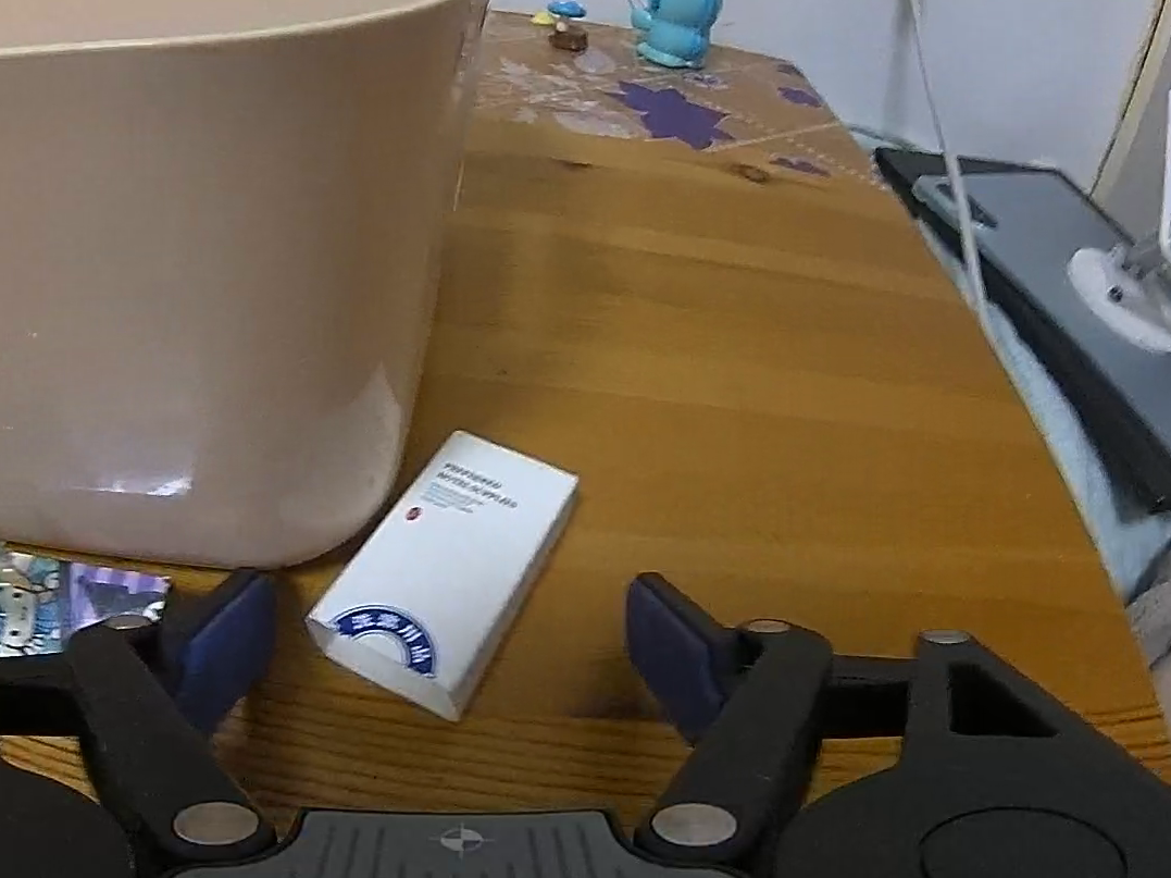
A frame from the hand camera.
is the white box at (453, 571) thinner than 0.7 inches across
no
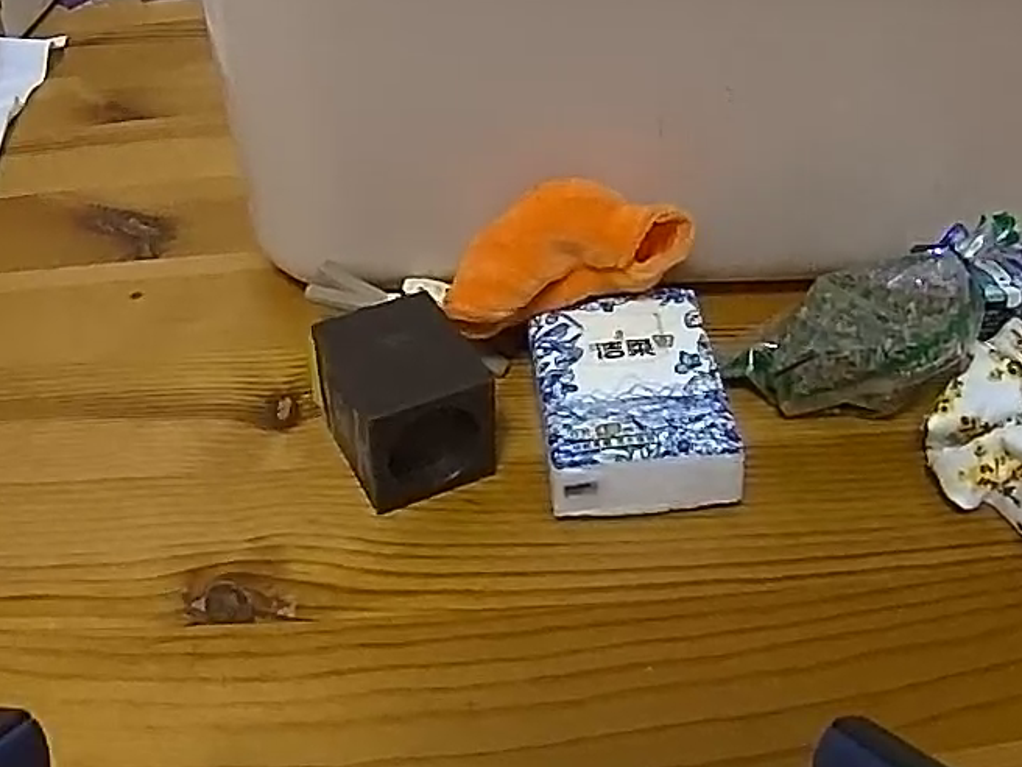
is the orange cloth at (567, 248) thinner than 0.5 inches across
no
